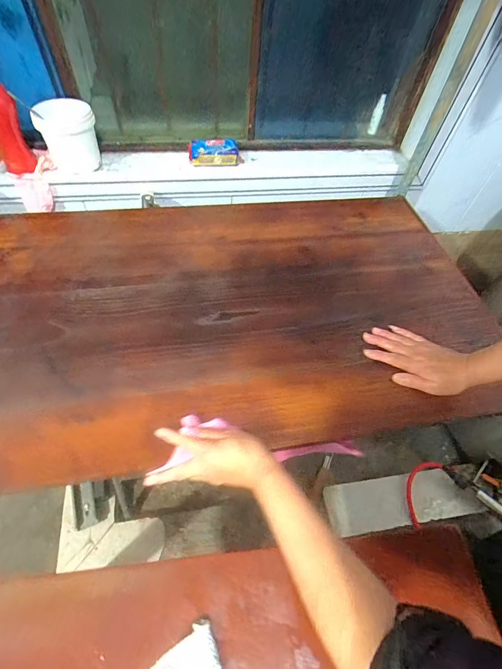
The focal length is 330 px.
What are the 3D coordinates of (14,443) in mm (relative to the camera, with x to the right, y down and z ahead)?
(-322, 148, 454)

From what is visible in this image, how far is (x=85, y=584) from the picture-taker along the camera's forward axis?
1.336 feet

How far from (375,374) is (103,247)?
1.875 feet

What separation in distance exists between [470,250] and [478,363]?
1001 mm

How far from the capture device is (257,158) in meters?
0.949

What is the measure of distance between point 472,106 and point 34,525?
5.582ft

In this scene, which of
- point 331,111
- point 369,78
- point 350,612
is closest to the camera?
point 350,612

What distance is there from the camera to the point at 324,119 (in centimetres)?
106.7

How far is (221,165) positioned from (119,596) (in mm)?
921

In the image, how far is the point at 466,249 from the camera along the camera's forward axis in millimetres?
1275

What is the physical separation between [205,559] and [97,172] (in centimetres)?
90.8

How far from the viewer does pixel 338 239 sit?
0.739 meters

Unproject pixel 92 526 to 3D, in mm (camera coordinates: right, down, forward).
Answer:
(-471, 571, 992)

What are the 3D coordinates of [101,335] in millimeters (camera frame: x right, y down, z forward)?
(-251, 2, 562)

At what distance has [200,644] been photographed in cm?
37.8

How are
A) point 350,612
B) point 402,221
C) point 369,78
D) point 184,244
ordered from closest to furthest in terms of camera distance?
point 350,612
point 184,244
point 402,221
point 369,78

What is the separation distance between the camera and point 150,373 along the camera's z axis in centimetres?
52.8

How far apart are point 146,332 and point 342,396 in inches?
13.39

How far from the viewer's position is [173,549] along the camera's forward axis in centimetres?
97.2

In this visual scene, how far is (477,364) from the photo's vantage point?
492 mm

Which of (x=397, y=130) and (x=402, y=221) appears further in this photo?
(x=397, y=130)

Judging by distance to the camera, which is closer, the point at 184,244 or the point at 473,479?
the point at 184,244
